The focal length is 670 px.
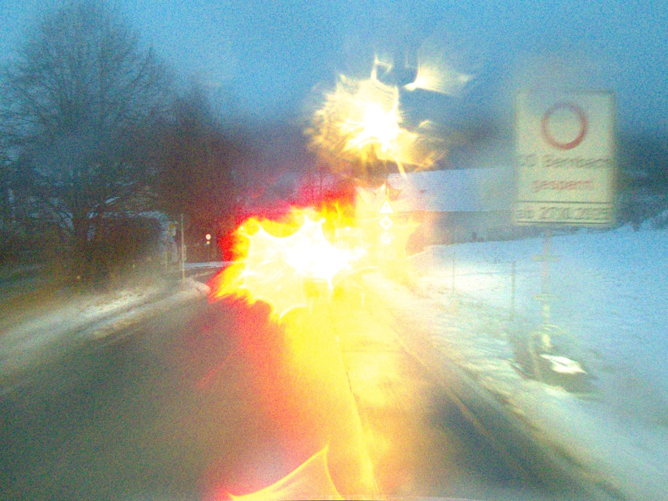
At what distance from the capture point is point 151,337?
12299mm

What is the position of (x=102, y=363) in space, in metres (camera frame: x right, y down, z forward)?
(-3.27, 1.51, 9.48)

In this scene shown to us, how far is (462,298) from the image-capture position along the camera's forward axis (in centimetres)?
1889

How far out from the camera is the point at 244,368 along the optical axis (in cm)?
849

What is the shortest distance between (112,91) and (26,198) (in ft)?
18.3

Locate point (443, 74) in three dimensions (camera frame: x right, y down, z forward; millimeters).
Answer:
(1339, -2057, 8268)

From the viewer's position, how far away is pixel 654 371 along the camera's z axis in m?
9.24

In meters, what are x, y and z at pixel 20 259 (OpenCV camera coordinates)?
(-6.88, 0.20, 14.73)

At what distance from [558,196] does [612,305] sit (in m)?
9.27

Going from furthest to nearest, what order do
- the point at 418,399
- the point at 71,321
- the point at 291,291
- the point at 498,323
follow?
the point at 291,291
the point at 71,321
the point at 498,323
the point at 418,399

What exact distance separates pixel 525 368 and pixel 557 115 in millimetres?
3031

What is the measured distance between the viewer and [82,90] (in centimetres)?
2771

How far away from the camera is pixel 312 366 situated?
876cm

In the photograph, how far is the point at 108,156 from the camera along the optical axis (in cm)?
2624

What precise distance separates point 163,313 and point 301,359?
357 inches

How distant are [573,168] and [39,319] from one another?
41.3 ft

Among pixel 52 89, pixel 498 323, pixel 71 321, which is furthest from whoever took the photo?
pixel 52 89

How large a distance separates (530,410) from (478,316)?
850 centimetres

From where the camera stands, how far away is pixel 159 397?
7.01 meters

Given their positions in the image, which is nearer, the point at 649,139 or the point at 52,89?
the point at 649,139

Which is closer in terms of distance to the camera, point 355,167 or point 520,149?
point 520,149

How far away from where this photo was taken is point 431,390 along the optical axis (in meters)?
7.35

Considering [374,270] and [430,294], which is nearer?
[430,294]
